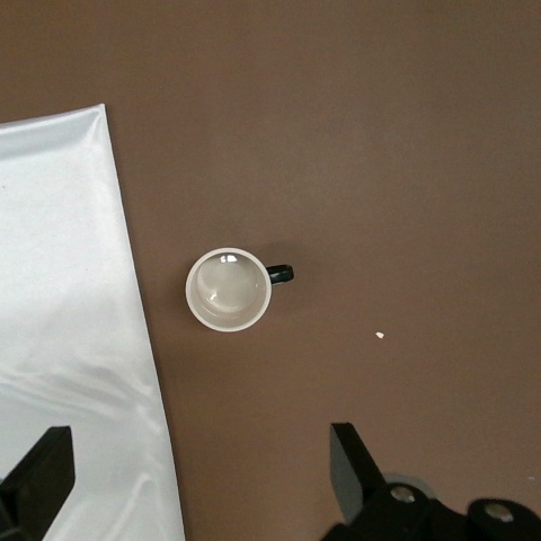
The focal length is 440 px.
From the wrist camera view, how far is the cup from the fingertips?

404 mm

